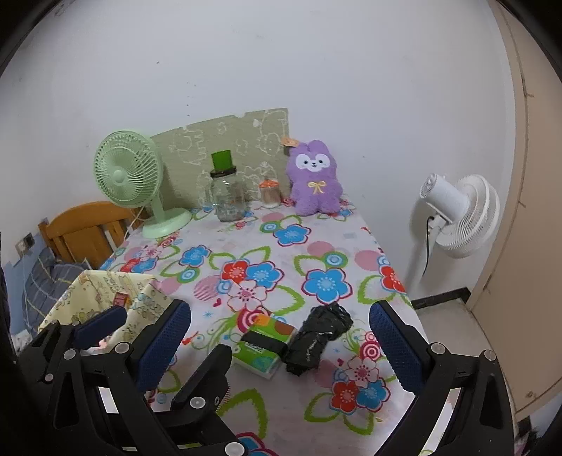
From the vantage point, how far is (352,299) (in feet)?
1.00

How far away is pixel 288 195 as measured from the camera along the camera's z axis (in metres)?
0.69

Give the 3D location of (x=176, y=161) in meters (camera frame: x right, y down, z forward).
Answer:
(-0.344, -0.263, 0.632)

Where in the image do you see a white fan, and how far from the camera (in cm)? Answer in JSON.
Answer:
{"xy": [463, 213], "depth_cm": 47.7}

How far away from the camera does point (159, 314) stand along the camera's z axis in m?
0.24

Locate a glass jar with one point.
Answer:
(228, 200)

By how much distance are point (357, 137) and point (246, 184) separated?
384 millimetres

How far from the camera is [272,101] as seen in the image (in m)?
0.54

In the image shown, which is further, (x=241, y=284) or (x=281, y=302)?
(x=241, y=284)

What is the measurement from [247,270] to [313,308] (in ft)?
0.54

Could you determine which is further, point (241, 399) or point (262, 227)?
point (262, 227)

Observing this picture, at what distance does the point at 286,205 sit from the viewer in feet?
2.06

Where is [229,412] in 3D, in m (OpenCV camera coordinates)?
(-0.055, 0.191, 0.179)

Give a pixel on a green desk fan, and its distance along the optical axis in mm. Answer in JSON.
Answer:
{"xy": [130, 175], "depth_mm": 421}

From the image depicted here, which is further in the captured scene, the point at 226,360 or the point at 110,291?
the point at 110,291

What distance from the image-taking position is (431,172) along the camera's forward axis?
0.62 metres

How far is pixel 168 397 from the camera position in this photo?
0.19 m

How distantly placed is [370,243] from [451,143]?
59.4cm

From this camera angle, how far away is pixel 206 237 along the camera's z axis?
524mm

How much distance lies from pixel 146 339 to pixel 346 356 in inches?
9.13
